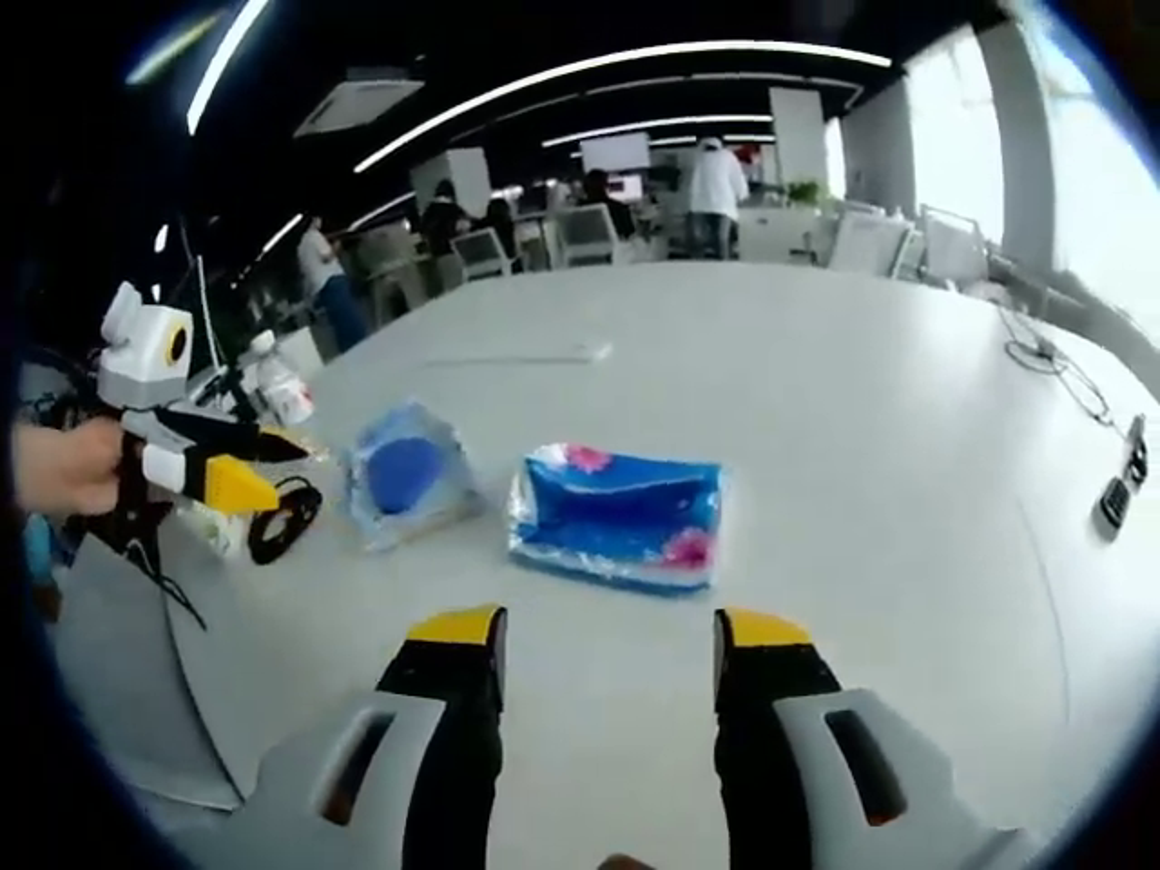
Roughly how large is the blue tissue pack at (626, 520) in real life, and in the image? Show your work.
Actual size ≈ 13.3 cm
Endpoints: (508, 504), (716, 533)
Apparent size = √((716 - 508)² + (533 - 504)²) = 210 px
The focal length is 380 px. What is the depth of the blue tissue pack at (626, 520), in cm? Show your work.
Depth = focal length × actual size / apparent size = 380 × 13.3 / 210 = 24.1 cm
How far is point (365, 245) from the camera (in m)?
3.732
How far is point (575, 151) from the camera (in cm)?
375.7
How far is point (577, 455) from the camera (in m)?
0.294
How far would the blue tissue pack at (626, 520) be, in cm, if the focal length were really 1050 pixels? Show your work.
Depth = focal length × actual size / apparent size = 1050 × 13.3 / 210 = 66.5 cm
